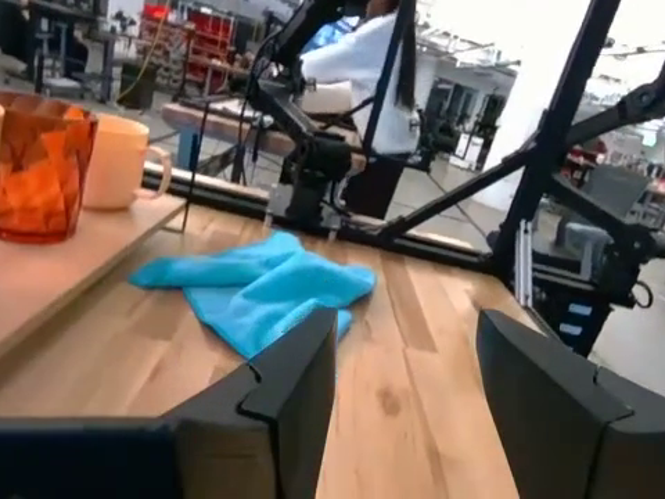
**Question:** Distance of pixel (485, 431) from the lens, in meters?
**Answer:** 0.386 m

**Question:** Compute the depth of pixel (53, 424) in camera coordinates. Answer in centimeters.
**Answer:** 3.8 cm

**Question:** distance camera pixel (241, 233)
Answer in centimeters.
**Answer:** 68.9 cm

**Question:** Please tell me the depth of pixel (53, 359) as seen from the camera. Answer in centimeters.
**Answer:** 35.0 cm

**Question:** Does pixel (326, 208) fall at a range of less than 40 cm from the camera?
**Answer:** No

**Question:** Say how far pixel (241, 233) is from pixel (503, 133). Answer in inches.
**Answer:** 154.3 in

